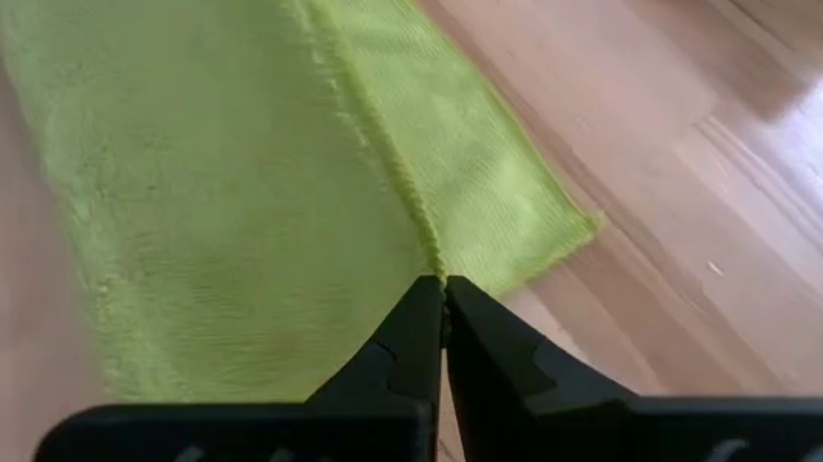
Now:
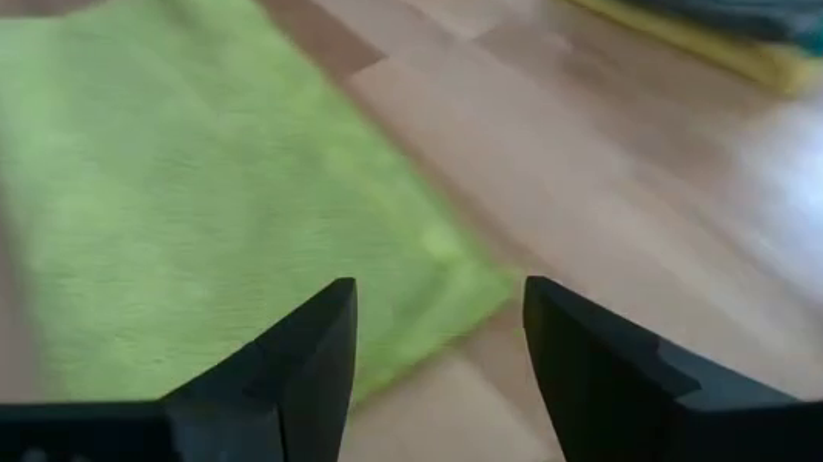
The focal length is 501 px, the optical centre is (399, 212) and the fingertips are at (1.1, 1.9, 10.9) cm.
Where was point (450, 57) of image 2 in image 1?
out of view
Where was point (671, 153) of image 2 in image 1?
[755, 89]
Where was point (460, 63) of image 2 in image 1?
out of view
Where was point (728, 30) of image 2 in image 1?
out of view
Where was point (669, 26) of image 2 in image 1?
out of view
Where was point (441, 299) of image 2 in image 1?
[518, 235]
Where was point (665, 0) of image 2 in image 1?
out of view
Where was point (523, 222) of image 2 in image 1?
[604, 160]
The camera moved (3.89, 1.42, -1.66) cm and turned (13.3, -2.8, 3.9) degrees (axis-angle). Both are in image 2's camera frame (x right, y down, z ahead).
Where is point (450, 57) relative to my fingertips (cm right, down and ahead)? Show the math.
Same point in image 1: out of view, so can't triangulate
Estimated depth ≈ 28.2 cm
Right of the camera = (x − centre x) × depth ÷ focal length = (450 − 399) × 28.2 ÷ 501 = 2.9 cm
Down from the camera = (y − centre y) × depth ÷ focal length = (57 − 212) × 28.2 ÷ 501 = -8.7 cm
From the fingertips = (right, down, depth) − fingertips = (2.9, -8.7, 28.2) − (1.1, 1.9, 10.9) = (1.8, -10.6, 17.3) cm
Between the fingers? no
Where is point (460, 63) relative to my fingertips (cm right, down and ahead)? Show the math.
Same point in image 1: out of view, so can't triangulate
Estimated depth ≈ 27.8 cm
Right of the camera = (x − centre x) × depth ÷ focal length = (460 − 399) × 27.8 ÷ 501 = 3.4 cm
Down from the camera = (y − centre y) × depth ÷ focal length = (63 − 212) × 27.8 ÷ 501 = -8.3 cm
From the fingertips = (right, down, depth) − fingertips = (3.4, -8.3, 27.8) − (1.1, 1.9, 10.9) = (2.3, -10.2, 16.9) cm
Between the fingers? no
